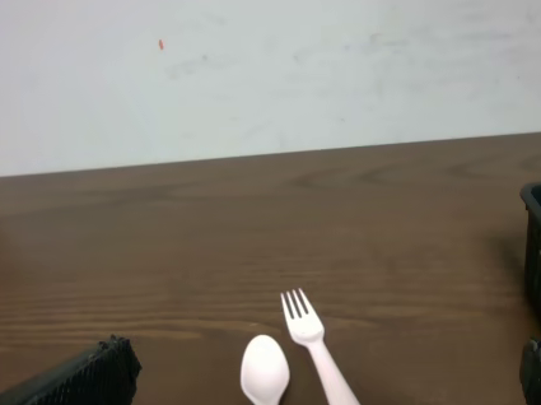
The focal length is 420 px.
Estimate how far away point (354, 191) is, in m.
0.50
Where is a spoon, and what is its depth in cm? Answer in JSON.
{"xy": [265, 371], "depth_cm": 28.2}
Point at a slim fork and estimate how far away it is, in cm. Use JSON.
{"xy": [293, 303], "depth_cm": 34.2}
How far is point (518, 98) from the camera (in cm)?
58.4
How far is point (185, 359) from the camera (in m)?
0.31
